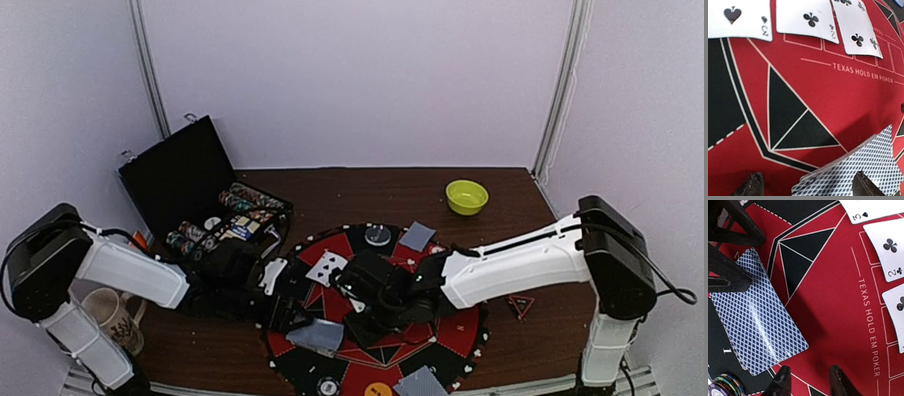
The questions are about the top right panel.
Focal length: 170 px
quick q: pixel (736, 22) under 0.2 metres from the cam? Answer yes or no.
Answer:
yes
quick q: pixel (797, 151) under 0.2 metres from the cam? Answer yes or no.
Answer:
yes
quick q: pixel (762, 14) under 0.07 metres from the cam? Answer yes or no.
Answer:
no
